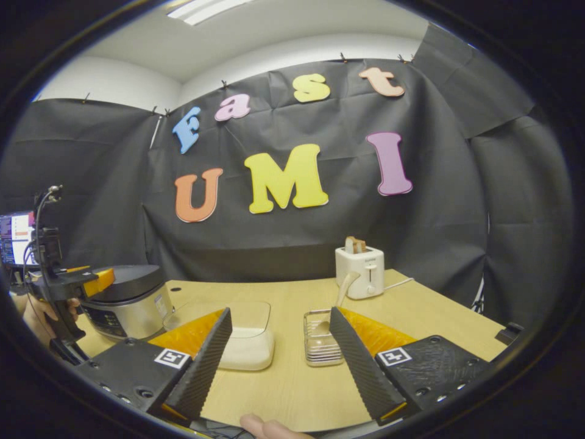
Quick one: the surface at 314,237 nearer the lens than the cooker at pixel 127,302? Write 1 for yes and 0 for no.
0
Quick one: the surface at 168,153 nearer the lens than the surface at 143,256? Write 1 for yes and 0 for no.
0
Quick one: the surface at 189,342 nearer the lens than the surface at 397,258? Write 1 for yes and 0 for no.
1
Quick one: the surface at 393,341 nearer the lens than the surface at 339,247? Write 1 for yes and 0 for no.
1
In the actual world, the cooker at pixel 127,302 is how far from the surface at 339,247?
76.5 centimetres
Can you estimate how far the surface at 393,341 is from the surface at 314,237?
73.6 centimetres
